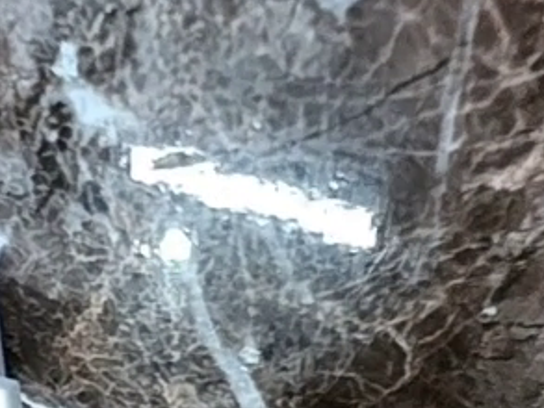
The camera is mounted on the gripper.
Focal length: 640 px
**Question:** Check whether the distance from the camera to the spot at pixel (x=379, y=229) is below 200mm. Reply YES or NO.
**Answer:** YES

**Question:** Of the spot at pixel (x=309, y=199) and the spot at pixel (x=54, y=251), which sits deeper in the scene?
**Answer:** spot at pixel (x=54, y=251)

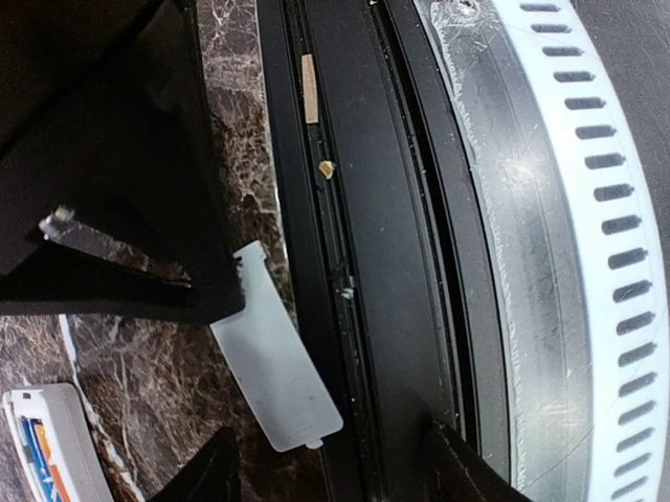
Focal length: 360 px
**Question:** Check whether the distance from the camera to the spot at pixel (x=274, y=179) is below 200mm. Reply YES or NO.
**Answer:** YES

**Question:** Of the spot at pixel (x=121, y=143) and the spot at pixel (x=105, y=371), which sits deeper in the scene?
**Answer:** spot at pixel (x=105, y=371)

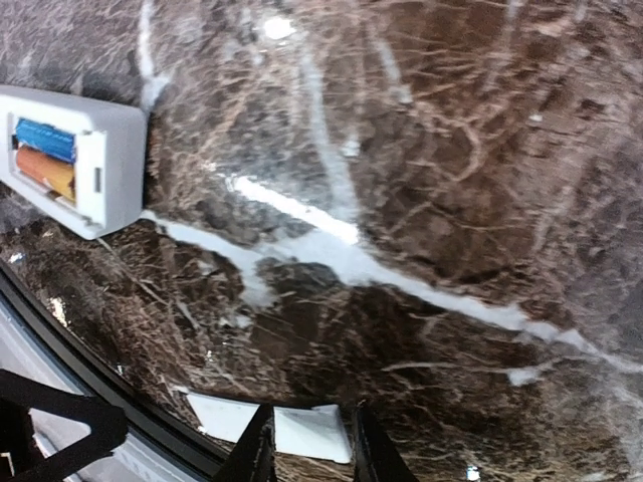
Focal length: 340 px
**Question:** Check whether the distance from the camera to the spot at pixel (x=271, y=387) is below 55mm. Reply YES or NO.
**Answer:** NO

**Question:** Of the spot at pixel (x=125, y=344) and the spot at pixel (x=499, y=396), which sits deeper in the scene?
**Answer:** spot at pixel (x=125, y=344)

